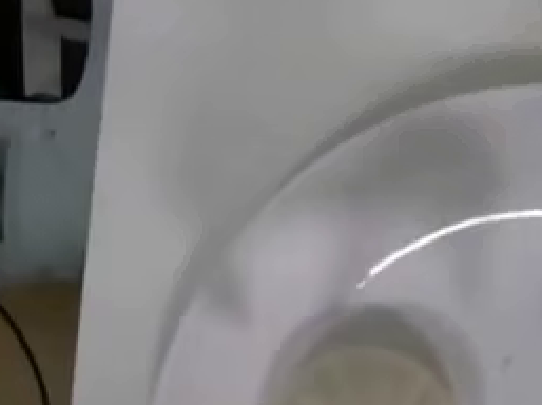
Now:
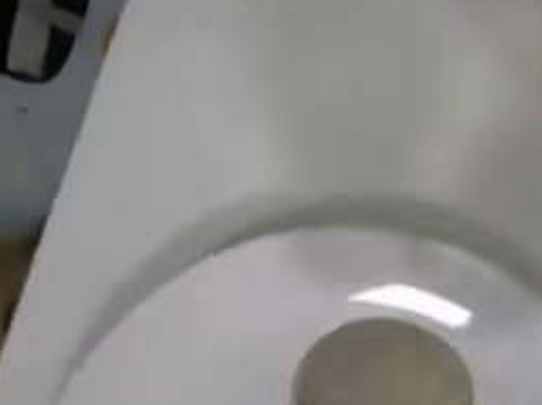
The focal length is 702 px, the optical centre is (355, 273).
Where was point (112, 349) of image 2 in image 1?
[207, 314]
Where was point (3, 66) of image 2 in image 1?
[21, 93]
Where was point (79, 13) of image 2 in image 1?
[85, 19]
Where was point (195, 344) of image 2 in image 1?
[304, 289]
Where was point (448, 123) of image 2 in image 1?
out of view
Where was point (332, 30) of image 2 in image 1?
out of view
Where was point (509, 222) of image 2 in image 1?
out of view
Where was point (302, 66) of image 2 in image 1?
out of view
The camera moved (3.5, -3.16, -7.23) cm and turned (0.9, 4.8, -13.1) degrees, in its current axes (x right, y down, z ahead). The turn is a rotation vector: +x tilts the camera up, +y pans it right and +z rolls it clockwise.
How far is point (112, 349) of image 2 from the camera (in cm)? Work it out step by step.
Same point in image 1: (207, 314)
Lens distortion: small
Without the rotation = (207, 314) rotated by (-0.9, -4.8, 13.1) degrees = (138, 284)
Disparity in y = 284 − 349 = -65 px
Pixels from centre = 284 − 273 = 11 px
Depth = (focal length × move down − pixels from centre × move ahead) / disparity = (702 × (-3.16) − 11 × (-7.23)) / (-65) = (-2218.32 − (-79.53)) / (-65) = -2138.79 / (-65) = 32.9 cm
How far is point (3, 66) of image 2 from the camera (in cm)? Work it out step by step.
Same point in image 1: (21, 93)
Lens distortion: small
Without the rotation = (21, 93) rotated by (-0.9, -4.8, 13.1) degrees = (-1, 17)
Disparity in y = 17 − 66 = -49 px
Pixels from centre = 17 − 273 = -256 px
Depth = (focal length × move down − pixels from centre × move ahead) / disparity = (702 × (-3.16) − (-256) × (-7.23)) / (-49) = (-2218.32 − 1850.88) / (-49) = -4069.2 / (-49) = 83.0 cm
